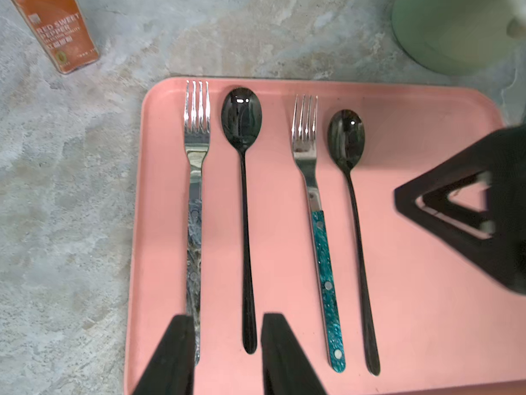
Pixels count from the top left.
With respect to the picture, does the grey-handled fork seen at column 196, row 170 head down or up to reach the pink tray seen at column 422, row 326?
down
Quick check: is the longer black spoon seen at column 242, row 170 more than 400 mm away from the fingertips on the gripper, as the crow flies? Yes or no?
no
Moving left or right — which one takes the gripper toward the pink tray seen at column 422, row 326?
right
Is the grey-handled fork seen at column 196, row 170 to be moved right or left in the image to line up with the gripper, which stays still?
right
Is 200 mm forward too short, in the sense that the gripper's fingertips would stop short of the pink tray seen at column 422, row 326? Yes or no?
no
